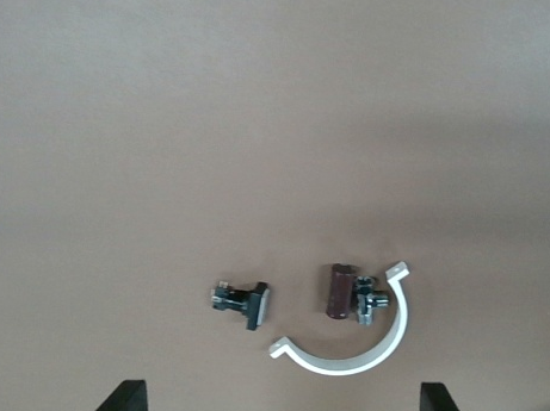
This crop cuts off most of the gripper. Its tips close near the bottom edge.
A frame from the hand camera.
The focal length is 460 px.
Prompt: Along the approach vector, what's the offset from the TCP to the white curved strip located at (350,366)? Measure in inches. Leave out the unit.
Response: 16.2

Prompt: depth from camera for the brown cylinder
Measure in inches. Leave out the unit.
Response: 21.1

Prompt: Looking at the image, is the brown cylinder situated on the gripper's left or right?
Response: right

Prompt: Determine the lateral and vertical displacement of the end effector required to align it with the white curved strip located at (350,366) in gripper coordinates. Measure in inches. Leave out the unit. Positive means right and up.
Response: [2.2, -5.6]

